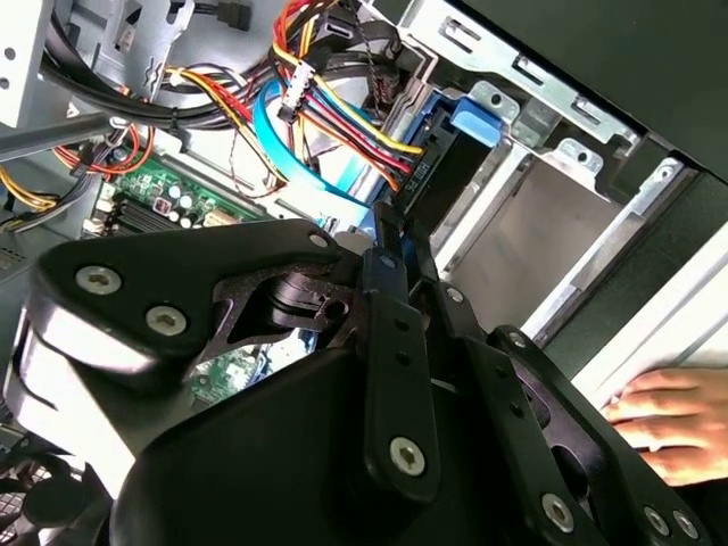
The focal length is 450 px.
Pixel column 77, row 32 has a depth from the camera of 27cm.
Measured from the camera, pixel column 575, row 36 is 12cm away.
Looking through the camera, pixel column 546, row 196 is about 25cm away.
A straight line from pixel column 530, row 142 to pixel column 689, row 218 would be 6cm long.
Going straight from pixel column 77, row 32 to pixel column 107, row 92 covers 9cm.
